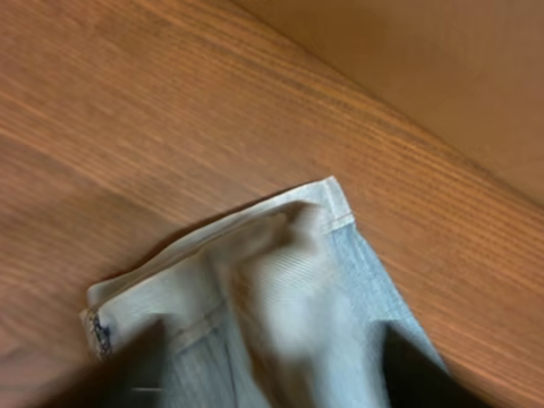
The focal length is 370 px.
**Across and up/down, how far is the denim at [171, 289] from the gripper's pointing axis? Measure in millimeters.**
left by 58 mm; down by 58 mm

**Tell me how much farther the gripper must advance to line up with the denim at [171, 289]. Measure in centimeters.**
9.0 cm

